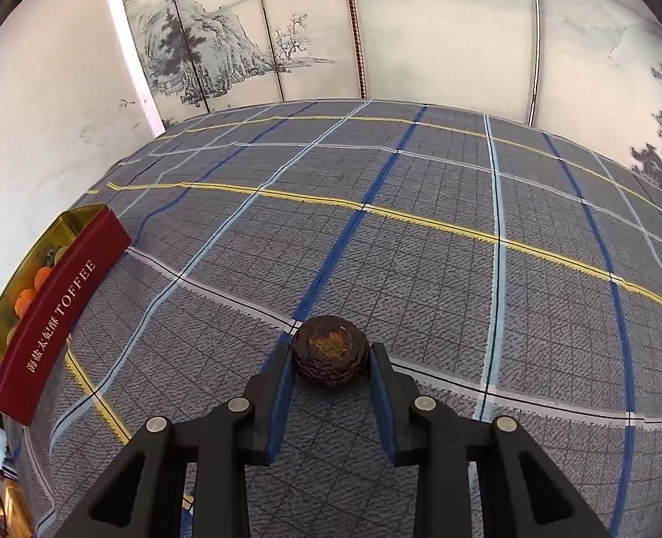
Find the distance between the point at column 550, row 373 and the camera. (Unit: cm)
Depth: 10.2 centimetres.
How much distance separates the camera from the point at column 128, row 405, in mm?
That's 119 millimetres.
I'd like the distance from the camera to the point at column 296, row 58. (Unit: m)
Somewhere near 0.812 metres.
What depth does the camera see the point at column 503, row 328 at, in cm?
Depth: 12.6 centimetres.
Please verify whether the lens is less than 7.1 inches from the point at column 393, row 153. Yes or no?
no
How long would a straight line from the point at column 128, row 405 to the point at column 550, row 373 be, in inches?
Somewhere around 9.3 inches.
